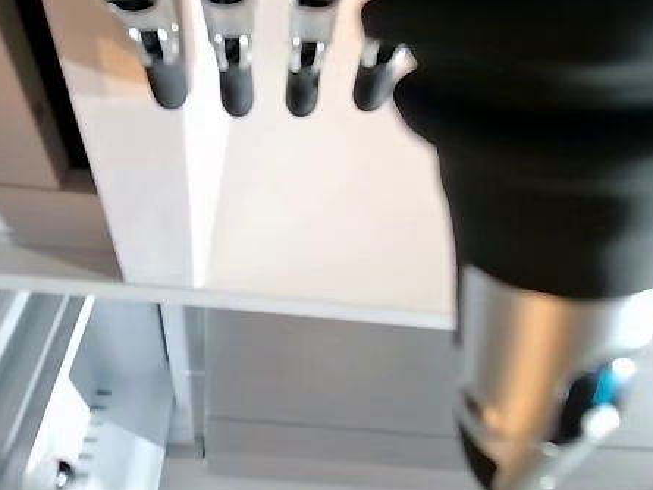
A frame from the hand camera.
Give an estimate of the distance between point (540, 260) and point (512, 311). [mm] 11mm.
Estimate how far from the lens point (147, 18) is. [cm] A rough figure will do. 10cm.
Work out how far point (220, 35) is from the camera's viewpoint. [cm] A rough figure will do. 12cm.
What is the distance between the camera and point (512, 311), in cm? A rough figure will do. 8cm.
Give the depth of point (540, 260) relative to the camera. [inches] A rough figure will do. 3in.
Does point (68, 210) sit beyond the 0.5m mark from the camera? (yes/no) No.
